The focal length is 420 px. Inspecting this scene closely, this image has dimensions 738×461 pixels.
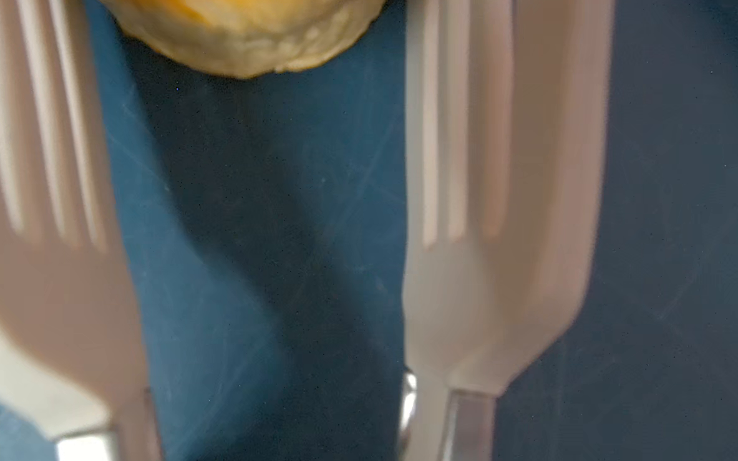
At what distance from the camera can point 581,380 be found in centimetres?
12.2

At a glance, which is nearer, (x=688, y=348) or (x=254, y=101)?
(x=254, y=101)

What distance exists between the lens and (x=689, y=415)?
133mm

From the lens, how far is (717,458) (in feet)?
0.447

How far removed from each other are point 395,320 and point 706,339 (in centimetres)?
9.1

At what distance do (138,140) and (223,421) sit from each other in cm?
6.4

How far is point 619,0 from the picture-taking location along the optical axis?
0.416 feet

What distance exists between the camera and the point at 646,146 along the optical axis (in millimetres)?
129

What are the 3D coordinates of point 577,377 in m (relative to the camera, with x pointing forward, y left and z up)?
(0.121, -0.054, -0.037)

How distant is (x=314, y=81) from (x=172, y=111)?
3.3 cm

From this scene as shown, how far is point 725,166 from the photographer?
0.137 m

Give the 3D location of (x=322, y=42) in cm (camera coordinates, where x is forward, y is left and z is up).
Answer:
(8.2, 1.0, 3.3)

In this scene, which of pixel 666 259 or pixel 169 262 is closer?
pixel 169 262

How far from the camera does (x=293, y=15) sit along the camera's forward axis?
0.065 meters

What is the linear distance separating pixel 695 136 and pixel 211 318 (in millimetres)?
135

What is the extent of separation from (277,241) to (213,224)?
0.051 feet

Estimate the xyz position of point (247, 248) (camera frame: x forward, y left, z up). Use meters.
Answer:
(0.095, 0.029, -0.004)

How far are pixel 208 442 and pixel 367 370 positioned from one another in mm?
42

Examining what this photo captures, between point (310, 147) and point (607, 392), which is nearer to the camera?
point (310, 147)

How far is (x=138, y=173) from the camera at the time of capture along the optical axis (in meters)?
0.088

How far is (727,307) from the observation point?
0.450 ft
